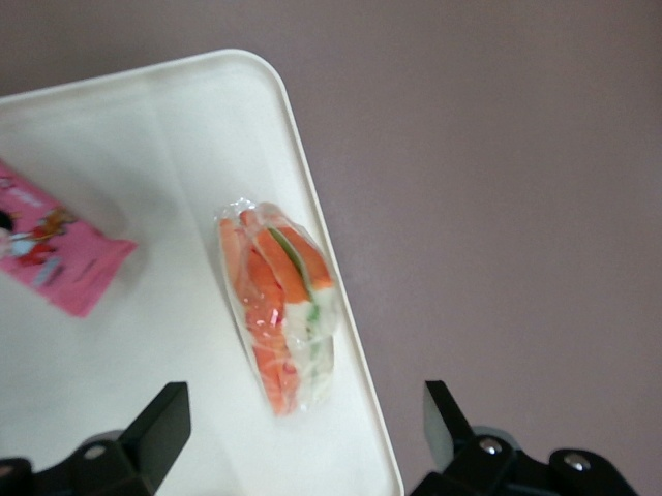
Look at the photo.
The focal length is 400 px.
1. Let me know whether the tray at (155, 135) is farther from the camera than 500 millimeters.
No
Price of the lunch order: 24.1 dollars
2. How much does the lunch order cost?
The lunch order costs 24.1 dollars.
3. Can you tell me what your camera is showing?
A white tray on a plain greyish-brown surface holds a clear-wrapped orange, white and green item and part of a pink packet, with two black gripper fingers at the bottom.
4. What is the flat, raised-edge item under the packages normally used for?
Carrying or holding things
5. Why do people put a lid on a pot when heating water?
A lid keeps the heat in, so the water boils faster.
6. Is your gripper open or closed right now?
Open
